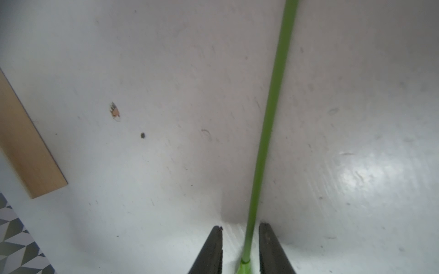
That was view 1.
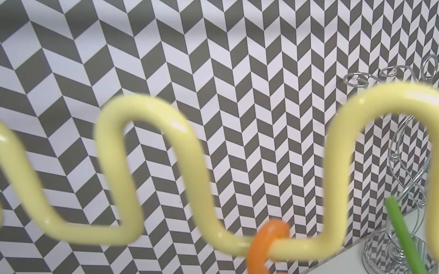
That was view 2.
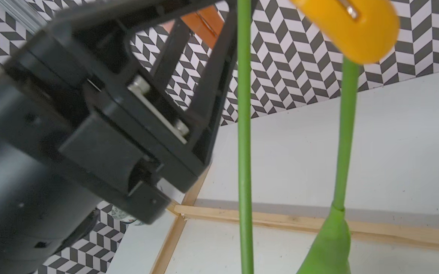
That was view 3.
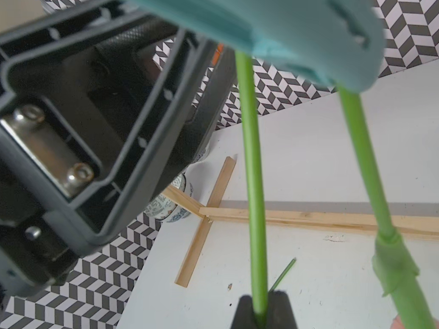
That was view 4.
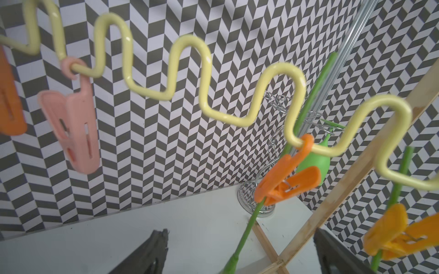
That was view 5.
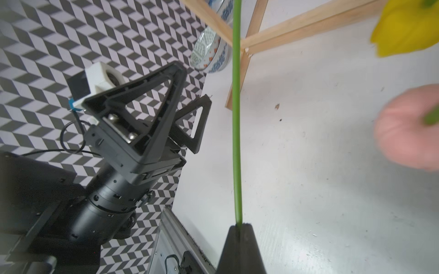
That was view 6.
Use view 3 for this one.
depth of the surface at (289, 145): 18 inches
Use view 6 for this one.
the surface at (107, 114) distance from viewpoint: 5 inches
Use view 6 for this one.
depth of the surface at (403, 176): 6 inches
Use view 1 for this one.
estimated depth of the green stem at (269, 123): 3 inches
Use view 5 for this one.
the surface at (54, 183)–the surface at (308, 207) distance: 31 inches
